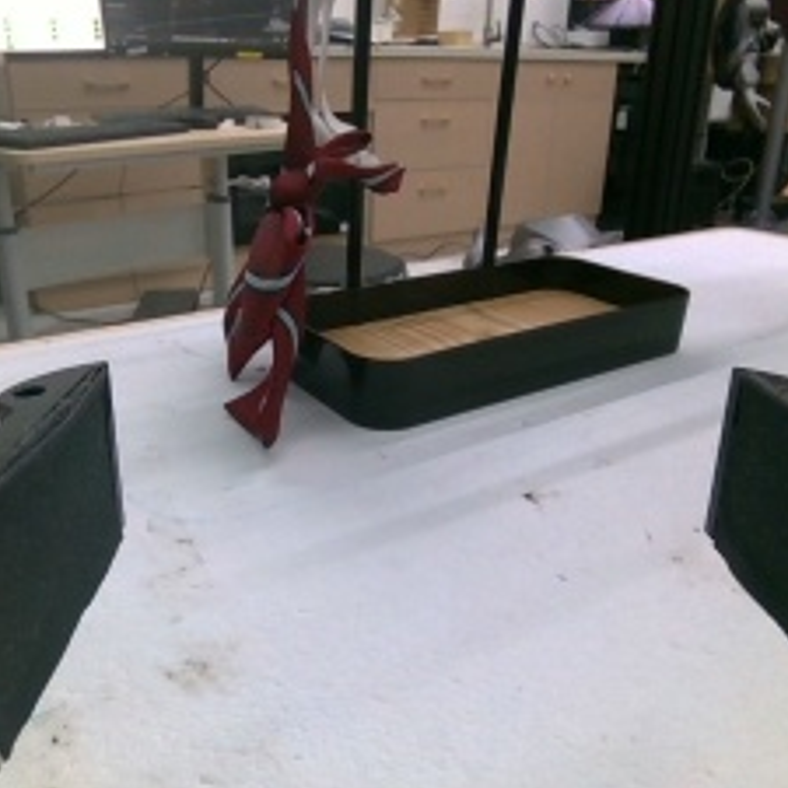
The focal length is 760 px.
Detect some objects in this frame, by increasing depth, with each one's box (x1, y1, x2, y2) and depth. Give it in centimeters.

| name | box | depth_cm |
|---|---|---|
| black tray | [294, 259, 690, 431] | 36.4 |
| wooden drawer cabinet | [21, 189, 203, 228] | 243.3 |
| wooden drawer cabinet | [11, 161, 203, 207] | 250.0 |
| wooden drawer cabinet | [207, 60, 354, 112] | 255.1 |
| wooden drawer cabinet | [371, 60, 501, 102] | 298.5 |
| wooden drawer cabinet | [371, 102, 494, 172] | 314.1 |
| wooden drawer cabinet | [371, 165, 487, 242] | 328.7 |
| wooden drawer cabinet | [504, 63, 616, 224] | 347.8 |

